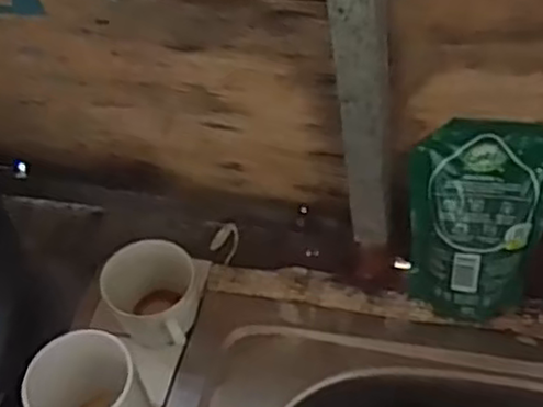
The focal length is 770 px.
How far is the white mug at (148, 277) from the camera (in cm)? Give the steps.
Edge pixels: (150, 239), (150, 347)
Physical size ≈ 9.4 cm
Apparent size = 347 − 239 = 108 px
Distance from the camera = focal length × physical size ÷ apparent size = 770 × 9.4 ÷ 108 = 67.0 cm
